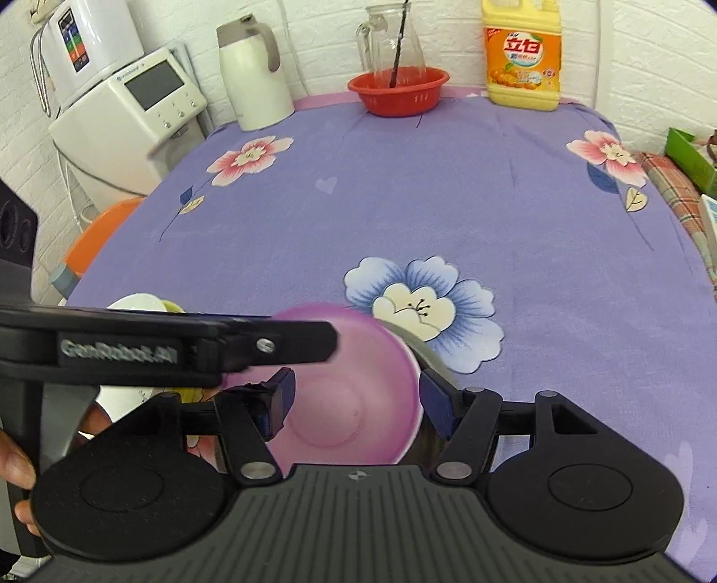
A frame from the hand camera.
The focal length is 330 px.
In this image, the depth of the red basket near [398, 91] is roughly 46 cm.
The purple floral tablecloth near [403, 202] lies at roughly 35 cm from the camera.
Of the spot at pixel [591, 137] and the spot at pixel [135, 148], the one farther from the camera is the spot at pixel [135, 148].
